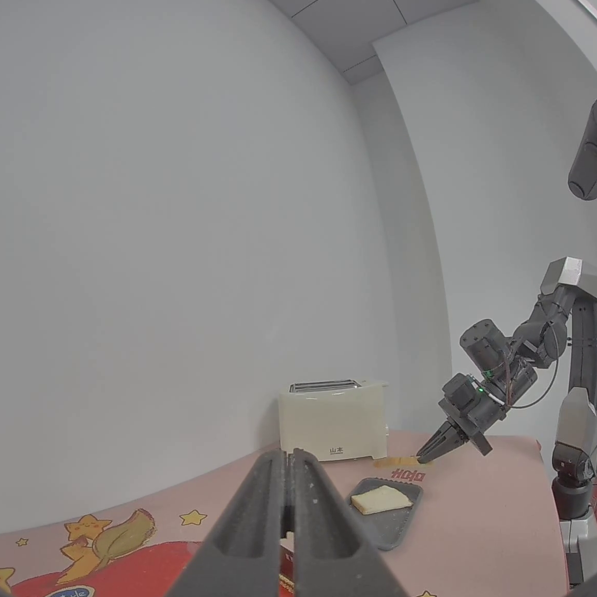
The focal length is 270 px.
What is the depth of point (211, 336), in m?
0.56
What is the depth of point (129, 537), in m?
0.28
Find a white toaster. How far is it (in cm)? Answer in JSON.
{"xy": [335, 421], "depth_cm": 52.3}
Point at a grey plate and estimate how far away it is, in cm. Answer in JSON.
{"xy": [383, 529], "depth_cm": 29.2}
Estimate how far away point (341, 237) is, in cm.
107.5
